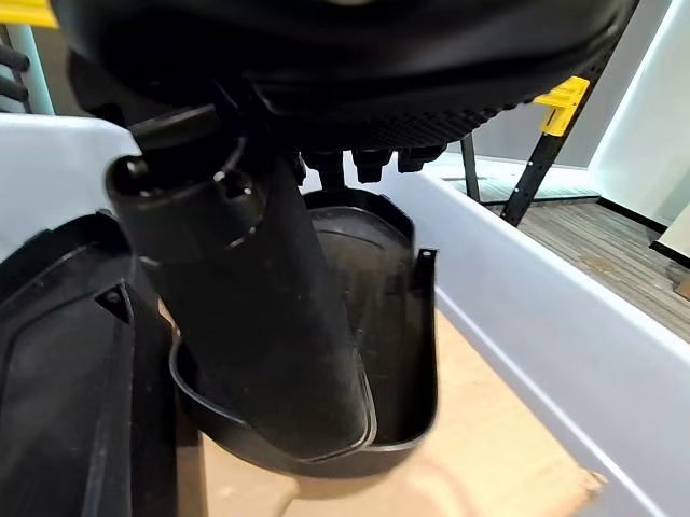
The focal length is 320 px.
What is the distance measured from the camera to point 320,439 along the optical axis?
8.5 centimetres

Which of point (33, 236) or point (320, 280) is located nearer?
point (320, 280)

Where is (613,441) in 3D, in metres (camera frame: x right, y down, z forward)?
(0.168, 0.109, 0.200)

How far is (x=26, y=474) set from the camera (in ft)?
0.471

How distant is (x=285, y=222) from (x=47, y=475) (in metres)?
0.182

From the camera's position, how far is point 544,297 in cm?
24.3

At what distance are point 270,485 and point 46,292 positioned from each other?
0.205m

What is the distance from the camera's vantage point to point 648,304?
122.9cm

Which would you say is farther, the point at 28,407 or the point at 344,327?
the point at 28,407

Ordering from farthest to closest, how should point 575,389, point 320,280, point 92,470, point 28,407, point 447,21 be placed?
1. point 575,389
2. point 28,407
3. point 92,470
4. point 320,280
5. point 447,21

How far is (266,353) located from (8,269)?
268 mm

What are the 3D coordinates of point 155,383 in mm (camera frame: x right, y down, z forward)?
(-84, 52, 144)

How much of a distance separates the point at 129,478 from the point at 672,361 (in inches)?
10.80

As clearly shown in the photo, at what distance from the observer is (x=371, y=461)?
0.136m

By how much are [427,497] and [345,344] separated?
0.115 meters

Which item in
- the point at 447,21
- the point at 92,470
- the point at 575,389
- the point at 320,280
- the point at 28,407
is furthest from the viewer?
the point at 575,389

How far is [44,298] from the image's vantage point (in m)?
0.218

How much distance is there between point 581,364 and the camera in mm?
220

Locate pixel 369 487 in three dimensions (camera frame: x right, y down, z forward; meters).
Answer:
(0.011, 0.101, 0.147)

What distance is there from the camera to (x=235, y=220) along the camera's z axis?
5.3 cm

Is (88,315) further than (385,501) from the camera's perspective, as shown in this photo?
Yes

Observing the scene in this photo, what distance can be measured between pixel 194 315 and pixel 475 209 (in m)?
0.290

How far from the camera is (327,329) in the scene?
0.234 feet
